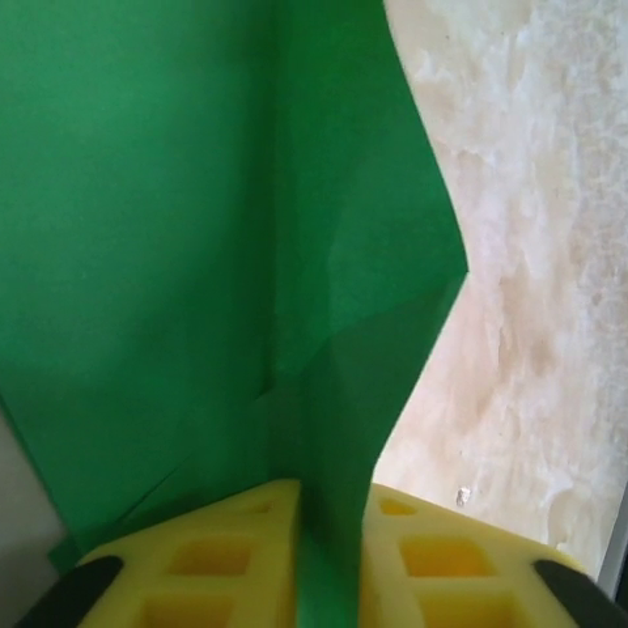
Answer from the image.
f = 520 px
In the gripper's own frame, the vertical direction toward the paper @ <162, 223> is up.
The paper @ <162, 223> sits 5.7 cm from the gripper's fingertips.
